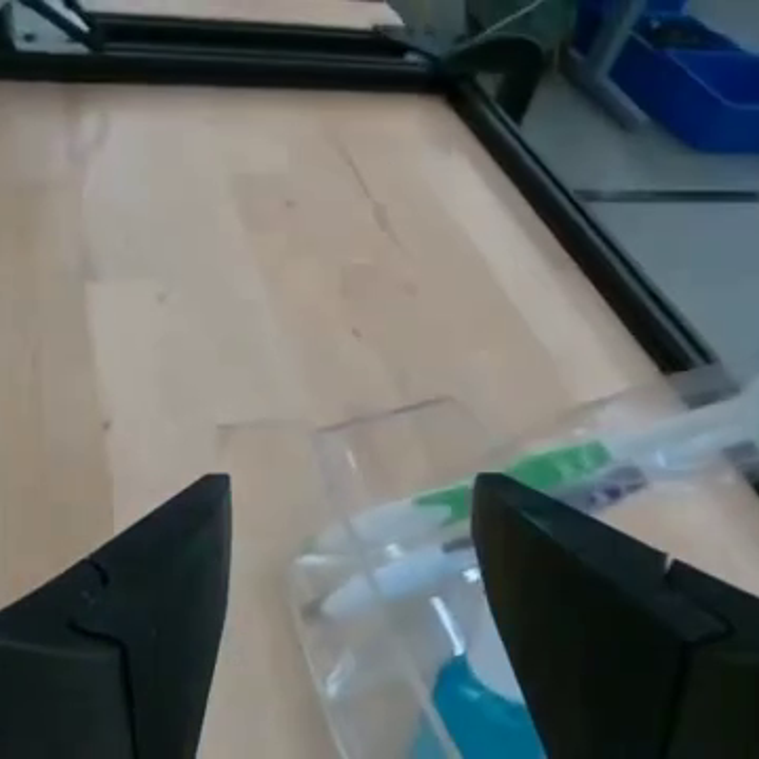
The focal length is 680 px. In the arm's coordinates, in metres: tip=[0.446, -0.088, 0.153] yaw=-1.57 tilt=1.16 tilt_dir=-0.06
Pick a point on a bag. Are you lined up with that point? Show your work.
Bag: pixel (439, 601)
Where the gripper would land, going straight down: below the image
Error right in the image ≈ 0.069 m
Error up in the image ≈ 0.061 m
Image right, in the arm's axes = (cos(yaw), sin(yaw)) = (cos(-1.57), sin(-1.57)) = (0.001, -1.000)
Image up, in the arm's axes = (-sin(yaw), cos(yaw)) = (1.000, 0.001)
Move = error right × image right + error up × image up = 0.069 × (0.001, -1.000) + 0.061 × (1.000, 0.001) = (0.061, -0.069) m
Goal = tip + move = (0.446, -0.088) + (0.061, -0.069) = (0.507, -0.157) m
Distance to move = √(0.061² + (-0.069)²) = 0.092 m
Lined up (within 0.02 m)? 0.092 ≥ 0.02, so no
